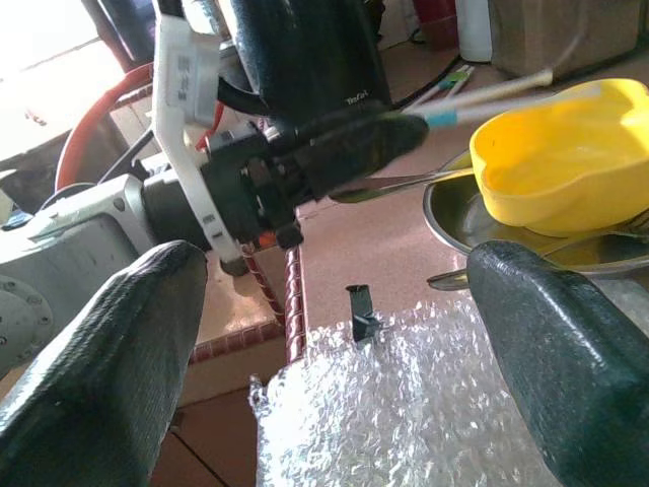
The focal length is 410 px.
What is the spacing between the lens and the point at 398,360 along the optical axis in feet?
0.675

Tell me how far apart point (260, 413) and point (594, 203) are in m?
0.209

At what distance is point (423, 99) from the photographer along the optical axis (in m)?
0.502

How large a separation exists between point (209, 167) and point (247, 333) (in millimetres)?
323

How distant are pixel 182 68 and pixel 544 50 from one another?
37.0 cm

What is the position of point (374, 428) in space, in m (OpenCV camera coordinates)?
(0.024, 0.086, 0.182)

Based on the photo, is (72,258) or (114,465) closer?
(114,465)

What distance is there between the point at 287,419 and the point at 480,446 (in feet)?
0.318

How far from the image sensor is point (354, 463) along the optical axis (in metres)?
0.174

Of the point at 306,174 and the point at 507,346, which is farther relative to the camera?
the point at 306,174

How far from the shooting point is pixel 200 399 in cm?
51.9

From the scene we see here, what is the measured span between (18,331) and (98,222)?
0.061m

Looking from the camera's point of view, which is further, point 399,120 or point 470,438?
point 399,120

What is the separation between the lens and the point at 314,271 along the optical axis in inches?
12.75

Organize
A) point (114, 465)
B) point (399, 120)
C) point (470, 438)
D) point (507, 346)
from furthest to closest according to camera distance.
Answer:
point (399, 120) > point (470, 438) > point (507, 346) > point (114, 465)

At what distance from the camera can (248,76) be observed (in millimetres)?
472

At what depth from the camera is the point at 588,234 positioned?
0.728 feet

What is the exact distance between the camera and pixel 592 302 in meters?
0.064

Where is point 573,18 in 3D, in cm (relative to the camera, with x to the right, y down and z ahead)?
(23.5, -20.3, 37.5)

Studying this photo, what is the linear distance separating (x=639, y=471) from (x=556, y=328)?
2.0cm

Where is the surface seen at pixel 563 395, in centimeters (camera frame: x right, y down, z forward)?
(3.8, 2.5, 6.3)

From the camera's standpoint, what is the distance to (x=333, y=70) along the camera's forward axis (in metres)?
0.437

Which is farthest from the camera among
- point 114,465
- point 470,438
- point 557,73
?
point 557,73
